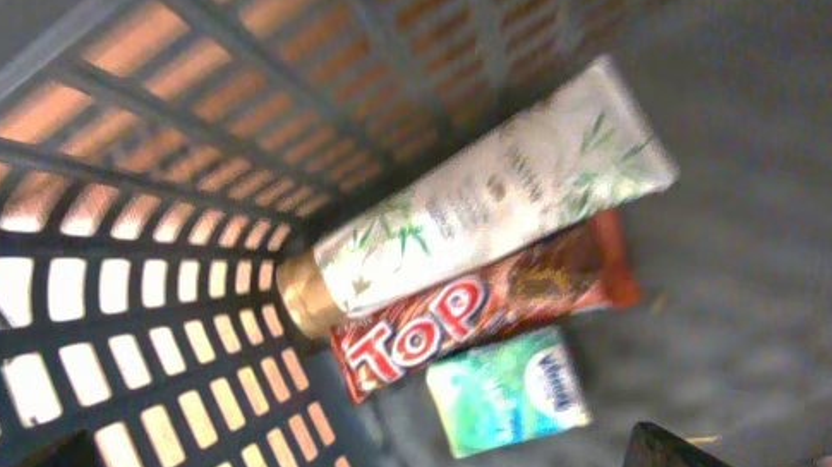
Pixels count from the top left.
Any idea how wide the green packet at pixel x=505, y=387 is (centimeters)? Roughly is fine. 5cm
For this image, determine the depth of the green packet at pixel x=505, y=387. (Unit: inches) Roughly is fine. 11in
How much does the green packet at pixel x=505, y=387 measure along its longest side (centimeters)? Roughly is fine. 7cm
